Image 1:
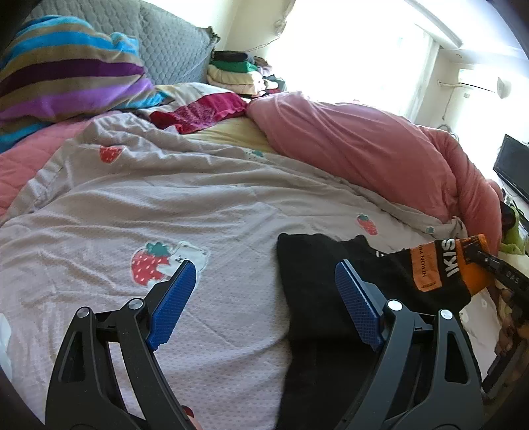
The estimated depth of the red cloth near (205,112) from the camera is 26.5 inches.
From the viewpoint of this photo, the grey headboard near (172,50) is 32.0 inches away.
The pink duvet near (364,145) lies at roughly 19.1 inches from the camera.
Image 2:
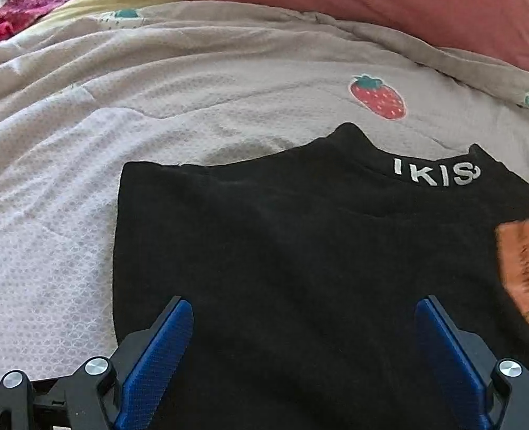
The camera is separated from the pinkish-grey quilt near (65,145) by 8.3 inches.
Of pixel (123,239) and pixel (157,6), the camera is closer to pixel (123,239).
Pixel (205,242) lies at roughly 6.2 inches from the camera.
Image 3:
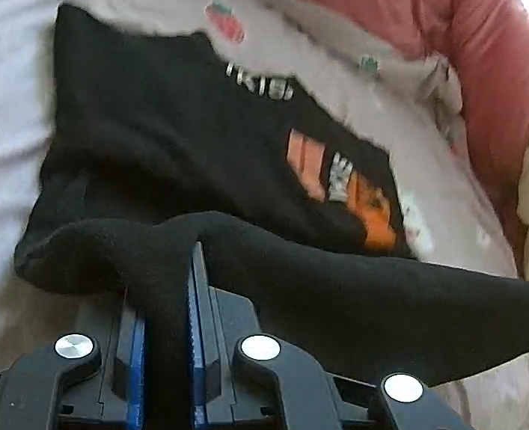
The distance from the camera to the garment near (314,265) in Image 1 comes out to 9.8 inches.
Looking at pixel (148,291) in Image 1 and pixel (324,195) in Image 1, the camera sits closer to pixel (148,291) in Image 1.
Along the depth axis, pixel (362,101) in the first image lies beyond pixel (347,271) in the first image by 86.2 inches.
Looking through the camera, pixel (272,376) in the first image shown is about 5.4 inches away.
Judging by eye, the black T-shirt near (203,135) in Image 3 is 13.6 inches from the camera.
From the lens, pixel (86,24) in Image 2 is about 11.8 inches away.
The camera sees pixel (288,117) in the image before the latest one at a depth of 10.1 inches.
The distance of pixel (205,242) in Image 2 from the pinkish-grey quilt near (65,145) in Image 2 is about 5.9 inches.
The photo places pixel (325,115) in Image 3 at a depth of 20.9 inches.
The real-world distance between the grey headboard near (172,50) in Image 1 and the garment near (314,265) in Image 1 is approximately 51.0 inches.
